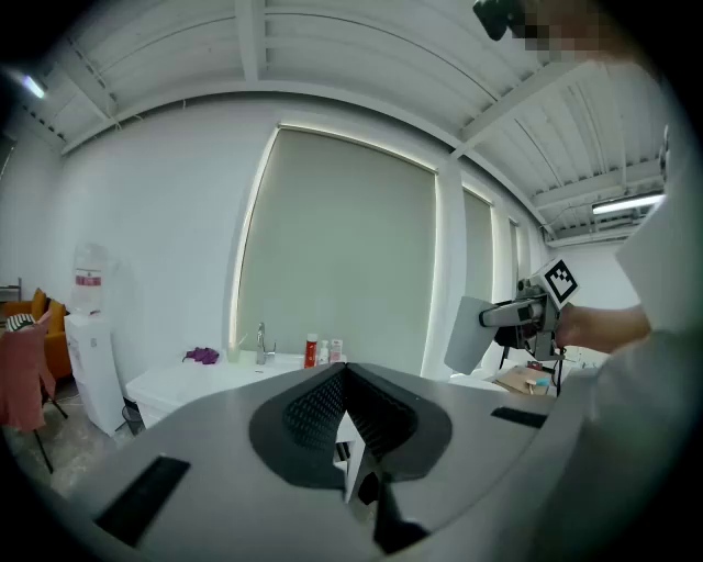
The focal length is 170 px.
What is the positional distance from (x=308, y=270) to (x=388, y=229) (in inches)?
27.34

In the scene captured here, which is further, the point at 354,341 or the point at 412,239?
the point at 412,239

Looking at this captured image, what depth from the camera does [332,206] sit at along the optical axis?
115.3 centimetres

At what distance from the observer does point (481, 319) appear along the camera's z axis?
0.198 m

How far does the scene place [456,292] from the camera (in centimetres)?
123.4

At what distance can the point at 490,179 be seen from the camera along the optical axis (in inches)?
57.66

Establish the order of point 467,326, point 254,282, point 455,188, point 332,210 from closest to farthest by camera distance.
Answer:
point 467,326
point 254,282
point 332,210
point 455,188

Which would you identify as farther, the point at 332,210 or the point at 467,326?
the point at 332,210

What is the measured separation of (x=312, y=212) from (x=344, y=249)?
1.160ft

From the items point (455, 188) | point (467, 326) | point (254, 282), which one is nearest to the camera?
point (467, 326)

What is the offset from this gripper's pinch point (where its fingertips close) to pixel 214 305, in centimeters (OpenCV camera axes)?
(-78.7, 8.8, 68.5)

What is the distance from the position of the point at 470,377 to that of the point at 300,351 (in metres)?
1.648

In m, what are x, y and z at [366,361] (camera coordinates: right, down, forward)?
(0.124, 0.617, 1.192)

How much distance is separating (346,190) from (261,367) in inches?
51.83

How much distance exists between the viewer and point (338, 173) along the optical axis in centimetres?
117.1

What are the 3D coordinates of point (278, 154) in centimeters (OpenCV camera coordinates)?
(-56.0, -99.6, 105.0)

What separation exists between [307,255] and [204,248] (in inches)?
25.36

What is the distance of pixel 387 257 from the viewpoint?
1253 millimetres

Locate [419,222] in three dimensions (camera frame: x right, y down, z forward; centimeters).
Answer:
(60.2, -51.8, 134.5)

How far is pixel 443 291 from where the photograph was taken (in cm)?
126.8

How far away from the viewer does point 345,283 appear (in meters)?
1.164

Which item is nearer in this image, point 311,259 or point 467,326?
point 467,326

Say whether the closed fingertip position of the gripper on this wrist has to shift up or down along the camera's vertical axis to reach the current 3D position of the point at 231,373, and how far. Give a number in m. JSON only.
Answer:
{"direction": "down", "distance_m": 0.413}

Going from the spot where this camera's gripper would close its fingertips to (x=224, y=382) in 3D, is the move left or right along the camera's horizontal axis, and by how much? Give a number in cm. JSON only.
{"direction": "left", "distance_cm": 59.4}

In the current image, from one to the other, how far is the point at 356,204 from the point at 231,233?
88.4 cm

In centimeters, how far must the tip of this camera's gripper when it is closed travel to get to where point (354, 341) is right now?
113.0

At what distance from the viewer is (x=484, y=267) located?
5.167 feet
